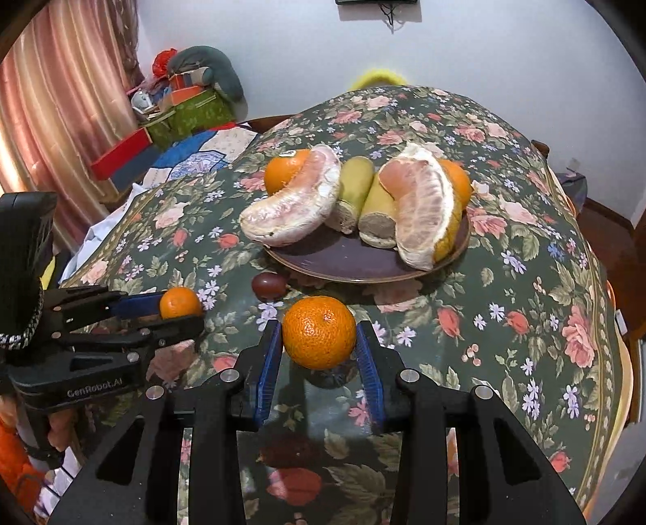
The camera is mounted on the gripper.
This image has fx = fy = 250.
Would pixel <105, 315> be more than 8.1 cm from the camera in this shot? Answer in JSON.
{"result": true}

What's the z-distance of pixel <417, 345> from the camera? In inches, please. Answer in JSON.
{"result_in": 5.6}

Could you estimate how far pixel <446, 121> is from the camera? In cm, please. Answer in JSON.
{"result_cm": 38.5}

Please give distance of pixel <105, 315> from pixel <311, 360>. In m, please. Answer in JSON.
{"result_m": 0.164}

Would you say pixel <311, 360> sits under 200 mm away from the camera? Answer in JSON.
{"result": true}

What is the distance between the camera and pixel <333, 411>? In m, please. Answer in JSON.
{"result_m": 0.124}

